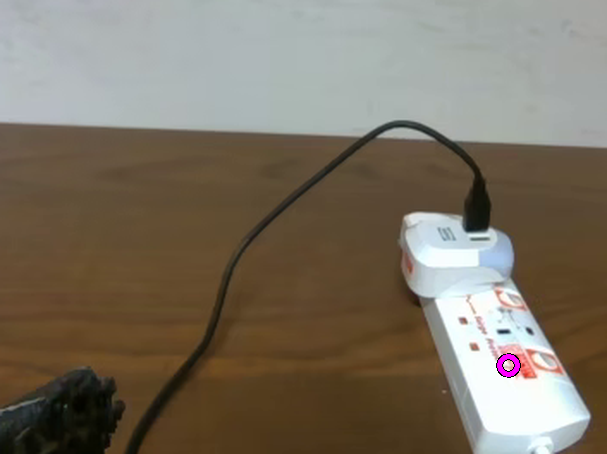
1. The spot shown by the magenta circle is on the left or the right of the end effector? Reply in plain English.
For the spot shown by the magenta circle, it's right.
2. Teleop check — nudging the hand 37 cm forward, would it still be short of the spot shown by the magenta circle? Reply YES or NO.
NO
